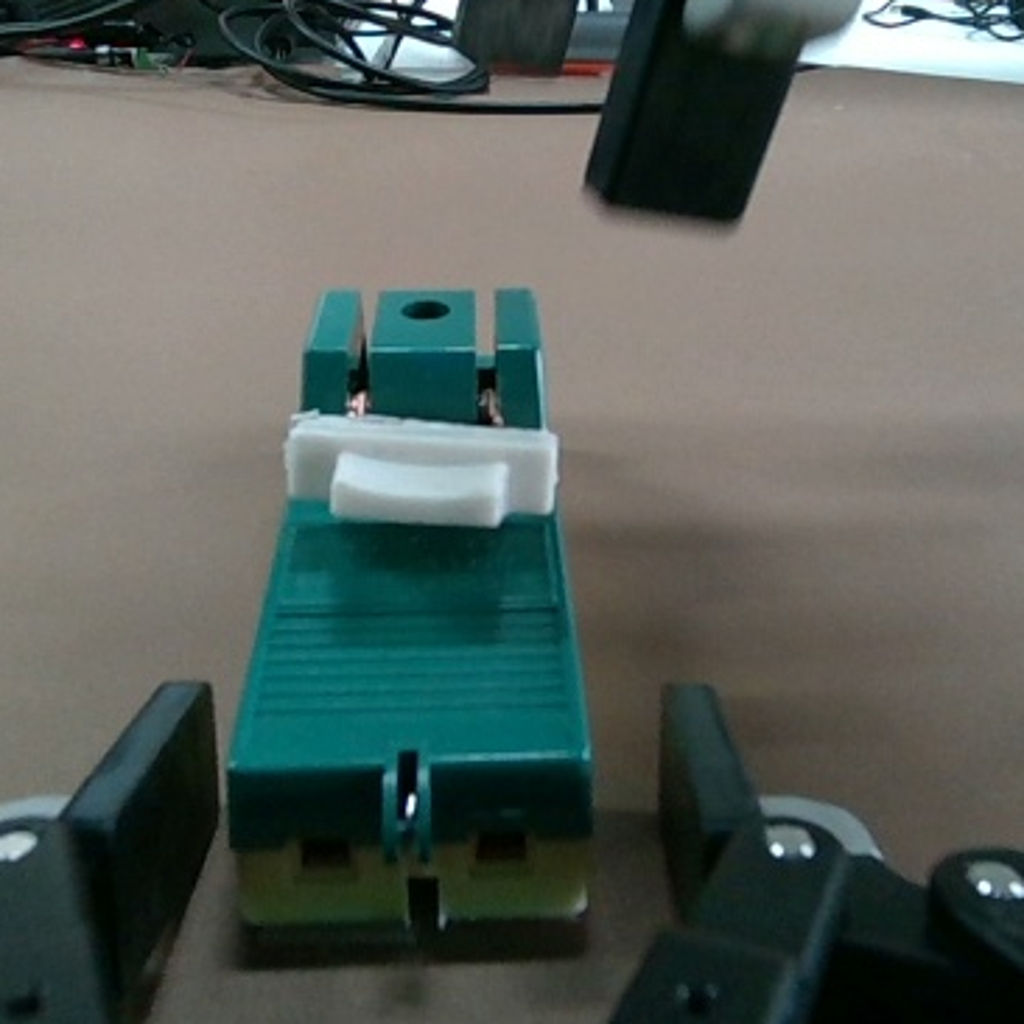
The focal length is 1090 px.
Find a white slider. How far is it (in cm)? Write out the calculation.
Position in the image: (415, 474)
Edge pixels: (287, 462), (552, 482)
Size in the image = sqrt((552 - 287)^2 + (482 - 462)^2) = 266 px
True size: about 3.8 cm
Distance = focal length * true size / size in the image = 1090 * 3.8 / 266 = 15.6 cm
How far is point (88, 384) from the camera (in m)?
0.27
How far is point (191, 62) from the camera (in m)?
0.62
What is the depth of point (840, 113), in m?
0.55
